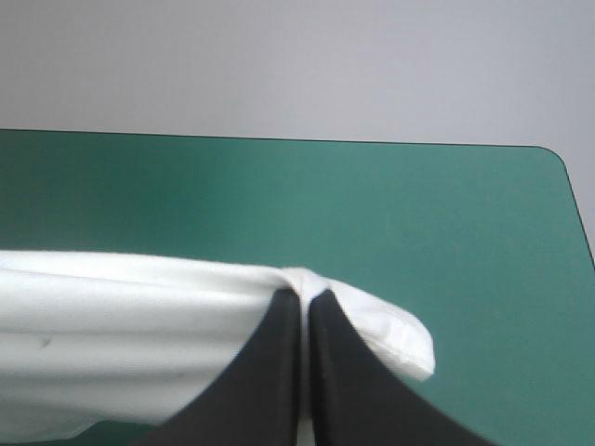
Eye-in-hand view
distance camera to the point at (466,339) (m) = 0.497
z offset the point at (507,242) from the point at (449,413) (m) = 0.099
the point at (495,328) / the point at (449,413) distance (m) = 0.107
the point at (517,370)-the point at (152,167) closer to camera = point at (517,370)
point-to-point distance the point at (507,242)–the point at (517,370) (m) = 0.148
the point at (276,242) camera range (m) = 0.555
